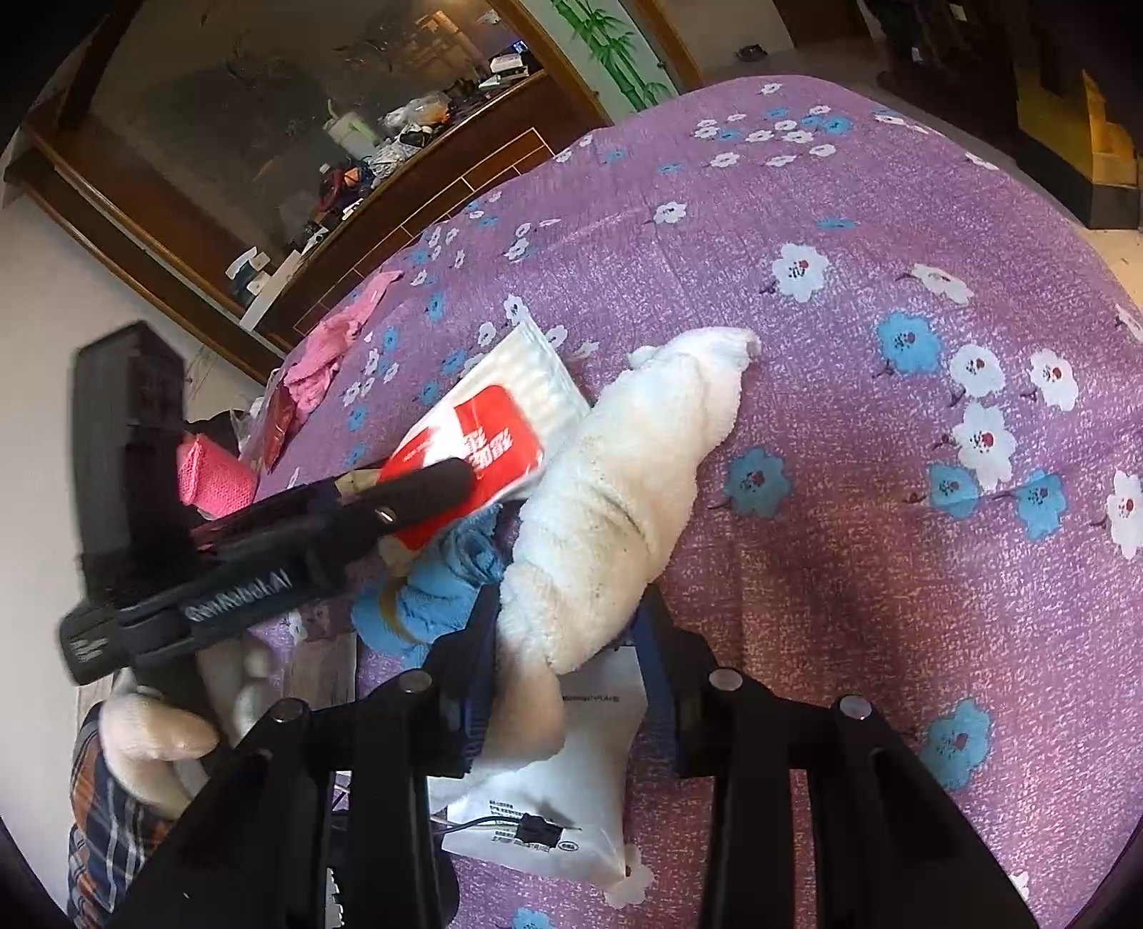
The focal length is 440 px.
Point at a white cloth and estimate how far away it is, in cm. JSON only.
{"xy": [605, 517], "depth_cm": 10.9}
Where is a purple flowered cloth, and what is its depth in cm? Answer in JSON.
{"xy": [914, 527], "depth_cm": 9.1}
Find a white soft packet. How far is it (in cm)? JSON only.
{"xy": [573, 788], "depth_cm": 10.0}
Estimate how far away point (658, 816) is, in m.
0.093
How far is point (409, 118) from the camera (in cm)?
71.6
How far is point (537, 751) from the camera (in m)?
0.092
